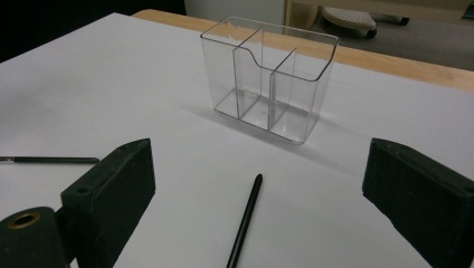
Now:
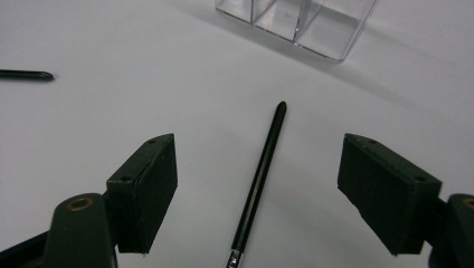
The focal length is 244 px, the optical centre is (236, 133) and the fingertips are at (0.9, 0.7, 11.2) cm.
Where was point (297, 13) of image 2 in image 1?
[269, 112]
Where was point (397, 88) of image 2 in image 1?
[343, 161]
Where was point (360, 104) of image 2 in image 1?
[316, 174]
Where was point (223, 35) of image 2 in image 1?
[218, 128]
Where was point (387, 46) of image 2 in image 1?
[335, 131]
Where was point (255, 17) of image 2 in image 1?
[241, 114]
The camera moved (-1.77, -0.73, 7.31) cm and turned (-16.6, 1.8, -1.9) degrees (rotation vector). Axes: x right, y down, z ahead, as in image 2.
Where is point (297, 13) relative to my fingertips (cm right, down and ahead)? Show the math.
In image 1: (269, 112)
Lens distortion: small
With the camera's turn undone = (269, 112) rotated by (16.6, -1.8, 1.9) degrees = (265, 38)
Disparity in x = 265 - 297 = -32 px
Pixels from centre = 265 - 236 = 29 px
Depth = (focal length * move right - pixels from centre * move ahead) / disparity = (244 * (-1.77) - 29 * 7.31) / (-32) = (-431.88 - 211.99) / (-32) = -643.87 / (-32) = 20.1 cm
Right of the camera = (x - centre x) * depth / focal length = (297 - 236) * 20.1 / 244 = 5.0 cm
Down from the camera = (y - centre y) * depth / focal length = (13 - 133) * 20.1 / 244 = -9.9 cm
Offset = (right, down, depth) - fingertips = (5.0, -9.9, 20.1) - (0.9, 0.7, 11.2) = (4.1, -10.6, 8.9) cm
Between the fingers? no
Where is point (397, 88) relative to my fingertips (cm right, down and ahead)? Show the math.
In image 1: (343, 161)
Lens distortion: small
With the camera's turn undone = (343, 161) rotated by (16.6, -1.8, 1.9) degrees = (335, 93)
Disparity in x = 335 - 397 = -62 px
Pixels from centre = 335 - 236 = 99 px
Depth = (focal length * move right - pixels from centre * move ahead) / disparity = (244 * (-1.77) - 99 * 7.31) / (-62) = (-431.88 - 723.69) / (-62) = -1155.57 / (-62) = 18.6 cm
Right of the camera ~ 12.4 cm
Down from the camera ~ -3.5 cm
Offset = (right, down, depth) - fingertips = (12.4, -3.5, 18.6) - (0.9, 0.7, 11.2) = (11.5, -4.2, 7.4) cm
Between the fingers? no
